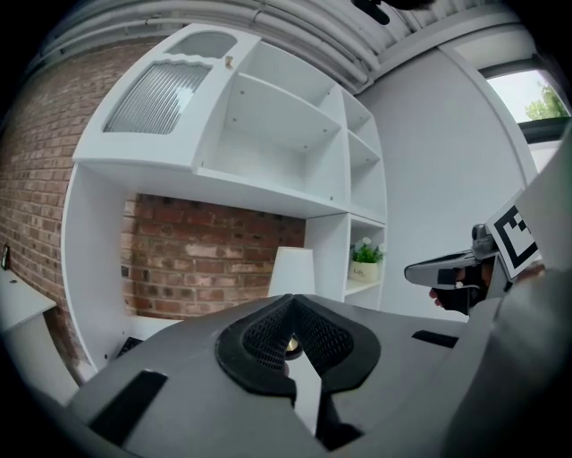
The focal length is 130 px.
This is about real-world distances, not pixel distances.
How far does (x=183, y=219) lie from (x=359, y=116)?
39.86 inches

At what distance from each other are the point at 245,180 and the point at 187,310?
553mm

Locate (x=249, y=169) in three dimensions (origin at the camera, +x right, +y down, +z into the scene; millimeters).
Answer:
(-155, -223, 488)

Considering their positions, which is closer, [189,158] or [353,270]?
[189,158]

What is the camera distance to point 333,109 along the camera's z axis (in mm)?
455

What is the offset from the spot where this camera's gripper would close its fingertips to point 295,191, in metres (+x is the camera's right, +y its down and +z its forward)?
(0.004, -0.134, 0.193)

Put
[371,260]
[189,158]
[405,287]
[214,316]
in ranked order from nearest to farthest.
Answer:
[214,316] < [189,158] < [371,260] < [405,287]

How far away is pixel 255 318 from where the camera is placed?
0.224 ft

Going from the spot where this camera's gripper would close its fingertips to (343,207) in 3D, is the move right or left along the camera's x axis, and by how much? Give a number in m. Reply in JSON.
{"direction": "right", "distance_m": 0.150}

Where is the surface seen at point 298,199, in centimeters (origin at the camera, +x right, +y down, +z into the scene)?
(2.2, -6.6, 32.4)

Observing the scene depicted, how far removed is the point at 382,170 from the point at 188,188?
30.26 inches

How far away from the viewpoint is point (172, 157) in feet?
0.552

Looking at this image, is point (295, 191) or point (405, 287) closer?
point (295, 191)

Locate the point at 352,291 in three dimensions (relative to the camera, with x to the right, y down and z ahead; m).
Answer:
(0.206, 0.210, 0.399)

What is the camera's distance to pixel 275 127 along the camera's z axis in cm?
45.0

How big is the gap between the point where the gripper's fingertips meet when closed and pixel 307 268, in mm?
290

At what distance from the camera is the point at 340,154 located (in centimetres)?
41.5

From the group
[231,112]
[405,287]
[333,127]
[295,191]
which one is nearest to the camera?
[295,191]

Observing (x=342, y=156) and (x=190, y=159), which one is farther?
(x=342, y=156)

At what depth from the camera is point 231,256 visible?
50.9 cm

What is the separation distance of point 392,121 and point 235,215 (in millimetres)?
1339

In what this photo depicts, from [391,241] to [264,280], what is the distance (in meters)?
0.840

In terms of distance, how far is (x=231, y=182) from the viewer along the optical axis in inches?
9.59

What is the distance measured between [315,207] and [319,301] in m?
0.317

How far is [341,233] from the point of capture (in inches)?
16.13

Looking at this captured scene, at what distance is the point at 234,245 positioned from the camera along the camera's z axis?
518 millimetres

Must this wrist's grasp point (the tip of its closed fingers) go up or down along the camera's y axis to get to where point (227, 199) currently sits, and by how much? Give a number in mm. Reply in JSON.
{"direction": "up", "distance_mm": 134}
